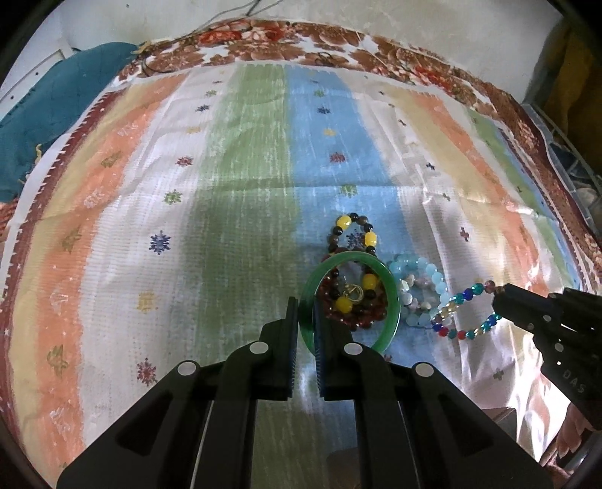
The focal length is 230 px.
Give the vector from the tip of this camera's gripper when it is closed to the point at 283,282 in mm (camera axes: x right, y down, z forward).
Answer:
(-18, -7, 57)

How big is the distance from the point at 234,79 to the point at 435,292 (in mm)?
474

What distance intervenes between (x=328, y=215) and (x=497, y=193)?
0.338 metres

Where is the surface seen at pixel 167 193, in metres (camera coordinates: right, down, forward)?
(-0.147, -0.059, 0.211)

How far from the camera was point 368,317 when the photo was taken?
0.181m

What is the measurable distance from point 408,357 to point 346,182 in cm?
18.8

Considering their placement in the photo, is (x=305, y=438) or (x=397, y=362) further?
(x=397, y=362)

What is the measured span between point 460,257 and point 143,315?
0.315 metres

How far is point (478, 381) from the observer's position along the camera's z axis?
155 millimetres

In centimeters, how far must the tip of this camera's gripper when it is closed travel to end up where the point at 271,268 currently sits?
7.0

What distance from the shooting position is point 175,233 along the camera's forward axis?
0.627 feet

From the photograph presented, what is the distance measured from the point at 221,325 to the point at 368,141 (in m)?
0.289

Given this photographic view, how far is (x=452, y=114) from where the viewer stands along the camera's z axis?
0.429m

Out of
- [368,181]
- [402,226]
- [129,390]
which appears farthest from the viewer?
[368,181]

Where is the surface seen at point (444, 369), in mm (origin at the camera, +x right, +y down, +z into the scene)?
(129, 112, 163)

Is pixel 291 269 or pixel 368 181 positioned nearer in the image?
pixel 291 269

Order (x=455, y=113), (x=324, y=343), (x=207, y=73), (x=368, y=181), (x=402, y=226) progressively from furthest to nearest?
(x=455, y=113) → (x=207, y=73) → (x=368, y=181) → (x=402, y=226) → (x=324, y=343)

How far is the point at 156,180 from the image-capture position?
0.217 meters

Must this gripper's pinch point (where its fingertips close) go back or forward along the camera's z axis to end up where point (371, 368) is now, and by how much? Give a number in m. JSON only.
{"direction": "back", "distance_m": 0.064}

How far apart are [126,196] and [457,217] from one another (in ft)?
1.303

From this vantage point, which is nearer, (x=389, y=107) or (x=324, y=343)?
(x=324, y=343)

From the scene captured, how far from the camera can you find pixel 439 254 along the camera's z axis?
0.217 metres

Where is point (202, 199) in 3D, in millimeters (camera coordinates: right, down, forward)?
(-104, -49, 215)

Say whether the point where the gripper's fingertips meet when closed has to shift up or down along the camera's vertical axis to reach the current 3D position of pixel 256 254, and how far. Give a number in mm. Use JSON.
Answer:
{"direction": "up", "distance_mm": 29}

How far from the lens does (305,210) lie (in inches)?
8.82

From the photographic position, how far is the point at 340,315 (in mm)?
180

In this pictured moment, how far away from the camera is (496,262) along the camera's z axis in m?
0.225
